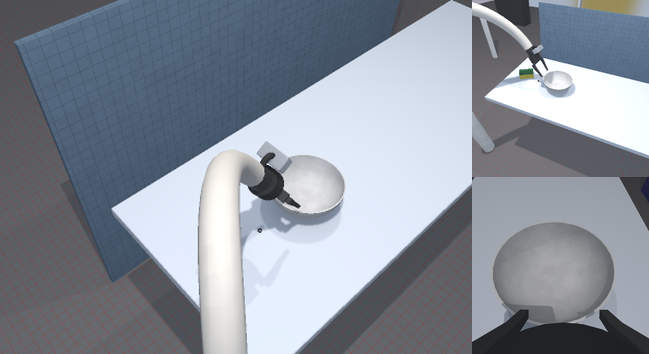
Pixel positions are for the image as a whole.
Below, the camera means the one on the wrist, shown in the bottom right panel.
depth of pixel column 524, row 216 36.8 centimeters
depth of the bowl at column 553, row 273 26.6 centimeters
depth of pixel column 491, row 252 29.7 centimeters
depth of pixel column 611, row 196 44.1 centimeters
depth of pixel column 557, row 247 28.0 centimeters
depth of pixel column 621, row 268 28.1 centimeters
